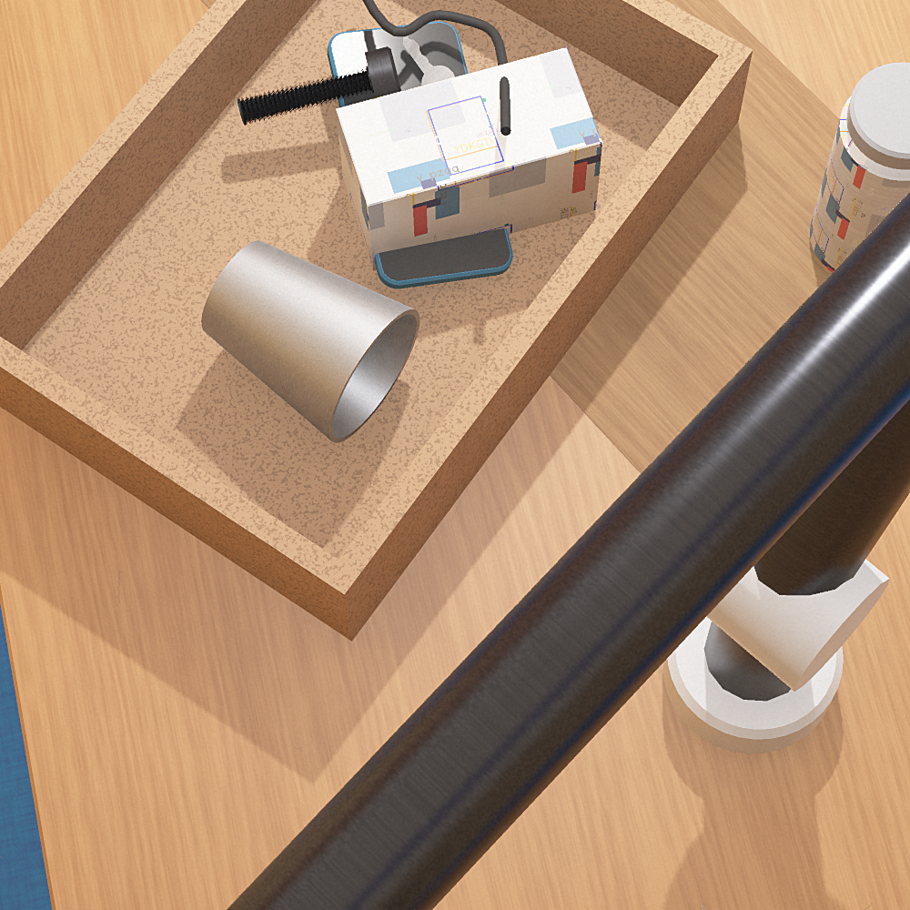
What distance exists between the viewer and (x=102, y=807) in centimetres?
118.6

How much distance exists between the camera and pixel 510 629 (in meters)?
0.810

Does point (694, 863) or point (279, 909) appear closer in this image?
point (279, 909)

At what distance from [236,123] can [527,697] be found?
2.042 feet

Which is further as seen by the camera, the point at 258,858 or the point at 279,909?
the point at 258,858

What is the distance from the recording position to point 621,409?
126.7 centimetres

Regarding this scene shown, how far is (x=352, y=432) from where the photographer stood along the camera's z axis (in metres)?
1.250

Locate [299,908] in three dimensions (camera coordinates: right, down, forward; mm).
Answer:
(-52, 153, 783)

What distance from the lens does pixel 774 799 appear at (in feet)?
3.886

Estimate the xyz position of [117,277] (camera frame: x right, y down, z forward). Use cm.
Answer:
(-18.8, -9.9, 129.7)

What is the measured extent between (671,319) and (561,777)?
267mm

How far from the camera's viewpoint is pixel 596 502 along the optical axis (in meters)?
1.247

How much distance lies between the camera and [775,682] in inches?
44.90

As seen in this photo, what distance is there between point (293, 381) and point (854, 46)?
0.402 meters

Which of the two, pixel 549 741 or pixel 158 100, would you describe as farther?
pixel 158 100

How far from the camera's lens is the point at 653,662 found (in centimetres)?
81.4

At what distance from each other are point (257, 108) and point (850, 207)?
1.088 feet
